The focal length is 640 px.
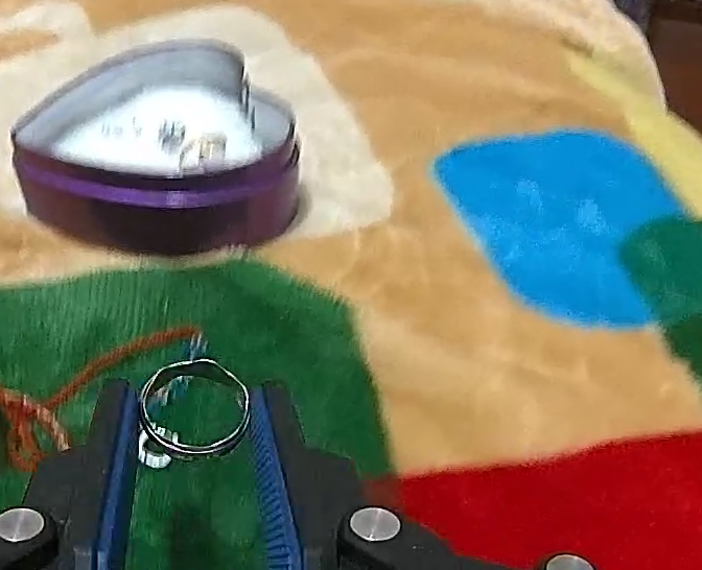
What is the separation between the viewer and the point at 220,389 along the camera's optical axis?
175mm

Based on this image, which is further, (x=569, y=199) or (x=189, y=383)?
(x=569, y=199)

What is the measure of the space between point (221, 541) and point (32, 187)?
0.138m

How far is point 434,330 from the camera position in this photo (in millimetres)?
188

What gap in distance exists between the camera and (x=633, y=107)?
11.12 inches

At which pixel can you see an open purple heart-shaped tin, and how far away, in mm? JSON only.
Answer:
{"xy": [162, 210], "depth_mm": 194}

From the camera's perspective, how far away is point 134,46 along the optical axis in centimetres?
29.1

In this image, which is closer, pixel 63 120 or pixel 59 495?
pixel 59 495

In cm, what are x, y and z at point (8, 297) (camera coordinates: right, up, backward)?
(-11.2, -0.5, -19.2)

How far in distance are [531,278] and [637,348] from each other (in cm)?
4.3

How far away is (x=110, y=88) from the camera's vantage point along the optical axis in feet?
0.794

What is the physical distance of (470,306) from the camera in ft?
0.646

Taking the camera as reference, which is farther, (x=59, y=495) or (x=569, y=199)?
(x=569, y=199)

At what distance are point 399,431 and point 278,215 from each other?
8.5 centimetres

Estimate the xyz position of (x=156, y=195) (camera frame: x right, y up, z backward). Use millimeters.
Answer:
(-60, 28, -191)

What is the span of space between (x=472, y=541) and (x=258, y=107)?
16.3 centimetres

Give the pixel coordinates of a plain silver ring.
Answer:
[193,372]

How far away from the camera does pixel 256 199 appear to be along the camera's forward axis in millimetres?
202

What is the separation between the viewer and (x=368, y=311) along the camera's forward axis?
0.185 metres
